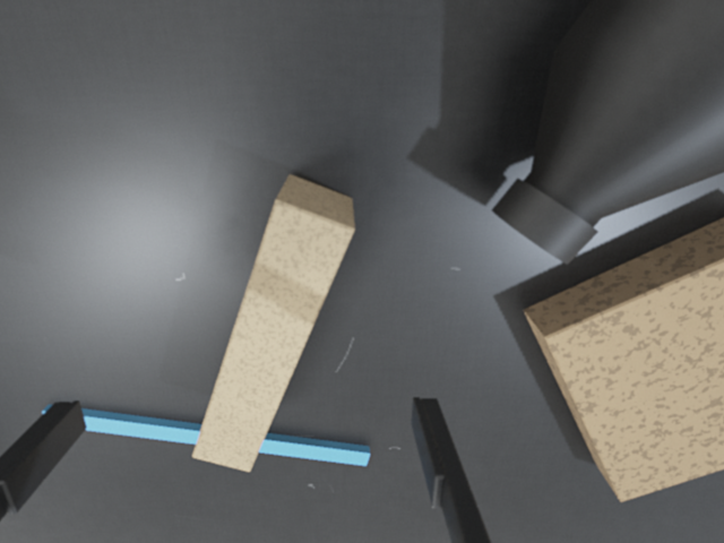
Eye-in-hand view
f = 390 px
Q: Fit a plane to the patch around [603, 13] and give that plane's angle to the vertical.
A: 10°
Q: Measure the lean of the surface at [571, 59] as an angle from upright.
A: 6°
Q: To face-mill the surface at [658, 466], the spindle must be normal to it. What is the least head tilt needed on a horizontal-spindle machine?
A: 90°
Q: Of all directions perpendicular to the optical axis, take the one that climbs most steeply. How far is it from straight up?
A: 64°
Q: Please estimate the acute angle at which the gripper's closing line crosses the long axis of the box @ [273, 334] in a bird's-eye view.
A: 69°
